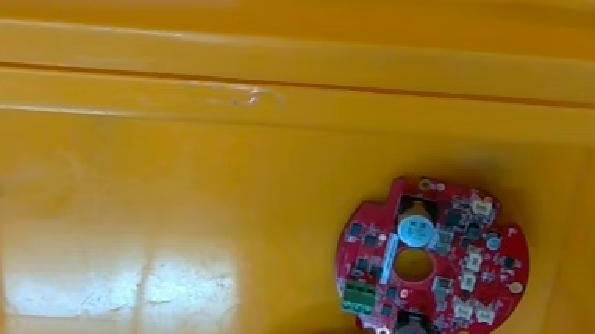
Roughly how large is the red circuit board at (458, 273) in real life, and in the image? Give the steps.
Physical span ~ 9.1 cm
Endpoints: (345, 229), (521, 298)
Span in the image = sqrt((521 - 345)**2 + (298 - 229)**2) = 189 px
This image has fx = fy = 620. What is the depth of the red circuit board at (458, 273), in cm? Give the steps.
Depth = focal length * physical span / span in the image = 620 * 9.1 / 189 = 29.9 cm
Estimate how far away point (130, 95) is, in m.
0.199
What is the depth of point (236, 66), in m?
0.198
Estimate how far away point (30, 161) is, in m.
0.273
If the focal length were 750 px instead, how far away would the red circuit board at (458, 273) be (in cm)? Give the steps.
Depth = focal length * physical span / span in the image = 750 * 9.1 / 189 = 36.1 cm
